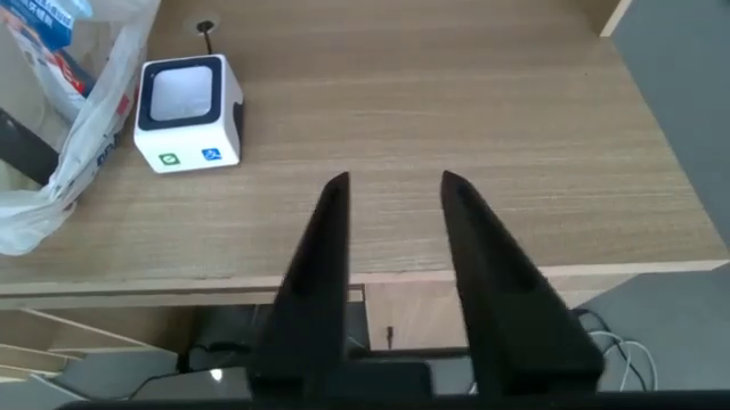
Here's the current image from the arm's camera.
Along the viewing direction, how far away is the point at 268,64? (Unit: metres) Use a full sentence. The point at 268,64 lies at roughly 0.477 m from the camera.
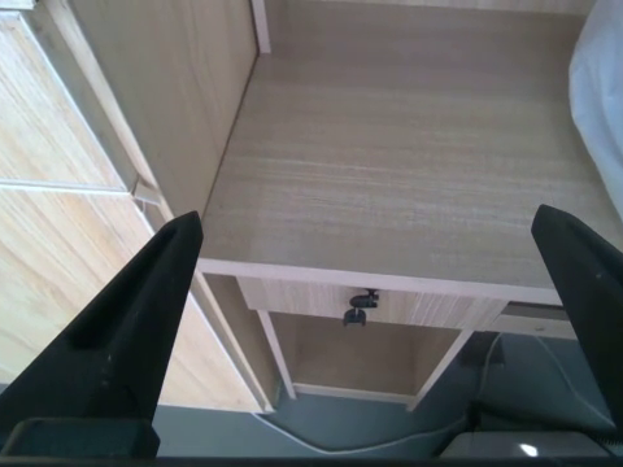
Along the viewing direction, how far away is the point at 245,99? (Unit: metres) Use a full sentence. The point at 245,99 lies at roughly 0.504 m from the camera.
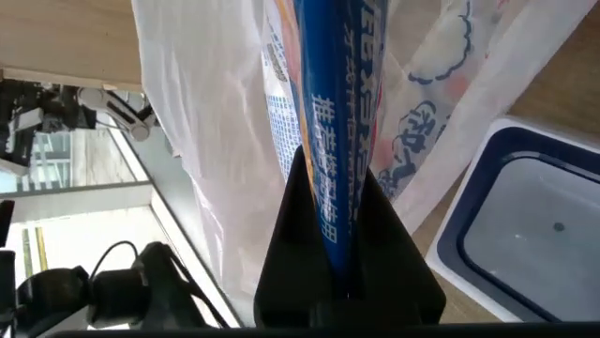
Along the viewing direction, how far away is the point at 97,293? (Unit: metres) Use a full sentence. The point at 97,293 lies at roughly 0.436 m from the camera.
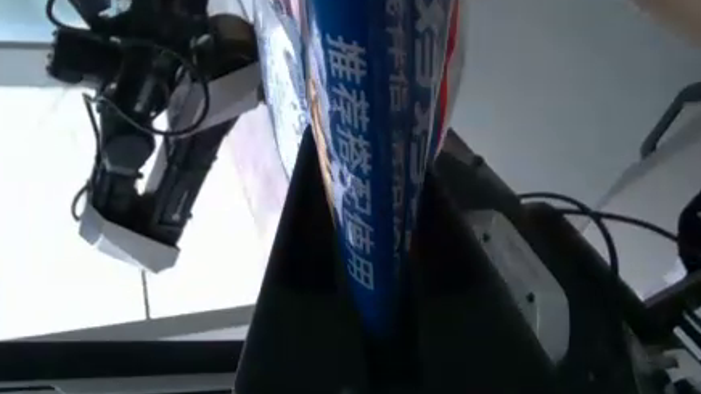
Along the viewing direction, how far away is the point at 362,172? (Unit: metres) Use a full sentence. The point at 362,172 lies at roughly 0.070 m from the camera.
